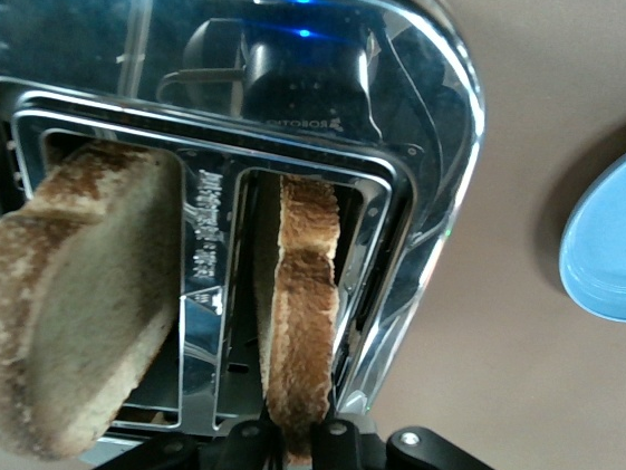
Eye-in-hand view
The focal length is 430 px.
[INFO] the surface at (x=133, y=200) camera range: 12.9 centimeters
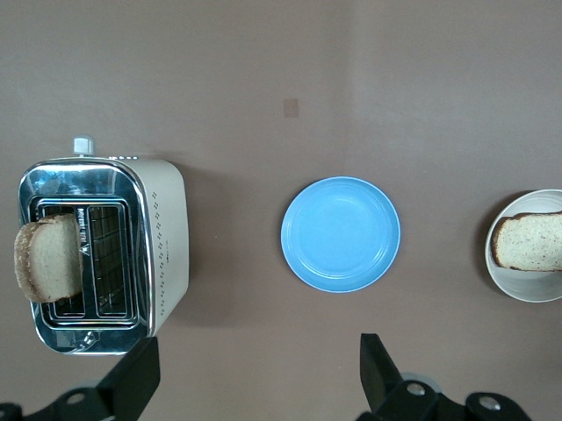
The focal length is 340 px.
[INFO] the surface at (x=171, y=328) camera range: 61.5 centimeters
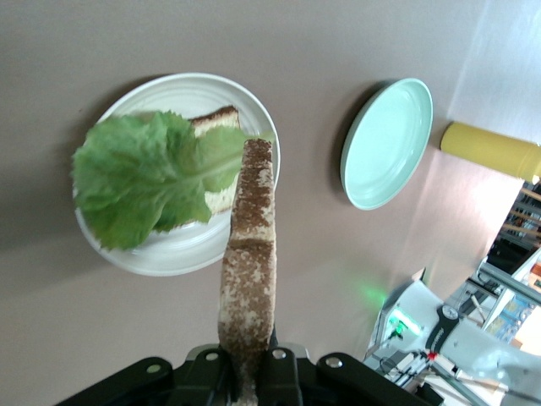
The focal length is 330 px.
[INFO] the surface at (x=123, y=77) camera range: 25.7 centimeters
